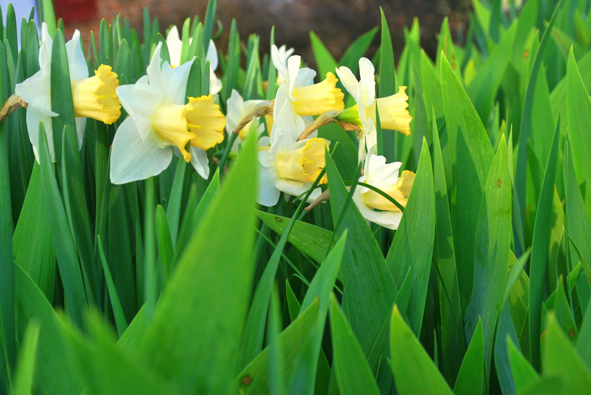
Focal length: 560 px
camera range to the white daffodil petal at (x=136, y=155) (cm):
32.5
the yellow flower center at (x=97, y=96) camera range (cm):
32.4
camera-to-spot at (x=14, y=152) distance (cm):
35.7
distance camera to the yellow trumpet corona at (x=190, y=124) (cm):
33.2
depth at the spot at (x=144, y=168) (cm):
32.8
